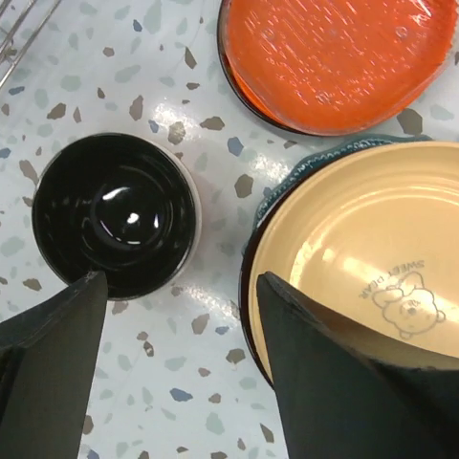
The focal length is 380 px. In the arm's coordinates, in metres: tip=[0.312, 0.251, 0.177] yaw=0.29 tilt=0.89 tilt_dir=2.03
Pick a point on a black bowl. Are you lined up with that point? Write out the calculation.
Black bowl: at (115, 209)
Spot straight below the gripper: (224, 256)
Offset right in the picture ~ -0.081 m
Offset up in the picture ~ 0.038 m
Picture right, in the arm's axes = (cos(yaw), sin(yaw)) = (cos(0.29), sin(0.29)) = (0.958, 0.286)
Picture up, in the arm's axes = (-sin(yaw), cos(yaw)) = (-0.286, 0.958)
Move = offset right * picture right + offset up * picture up = -0.081 * (0.958, 0.286) + 0.038 * (-0.286, 0.958) = (-0.088, 0.013) m
Target = tip + move = (0.312, 0.251) + (-0.088, 0.013) = (0.224, 0.264) m
Distance to move = sqrt((-0.088)**2 + 0.013**2) = 0.089 m
Lined up (within 0.02 m)? 0.089 >= 0.02, so no
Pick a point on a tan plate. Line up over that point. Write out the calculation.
Tan plate: at (377, 236)
Spot straight below the gripper: (224, 256)
Offset right in the picture ~ 0.105 m
Offset up in the picture ~ 0.016 m
Picture right, in the arm's axes = (cos(yaw), sin(yaw)) = (cos(0.29), sin(0.29)) = (0.958, 0.286)
Picture up, in the arm's axes = (-sin(yaw), cos(yaw)) = (-0.286, 0.958)
Move = offset right * picture right + offset up * picture up = 0.105 * (0.958, 0.286) + 0.016 * (-0.286, 0.958) = (0.096, 0.045) m
Target = tip + move = (0.312, 0.251) + (0.096, 0.045) = (0.408, 0.296) m
Distance to move = sqrt(0.096**2 + 0.045**2) = 0.106 m
Lined up before the move (within 0.02 m)? 0.106 >= 0.02, so no
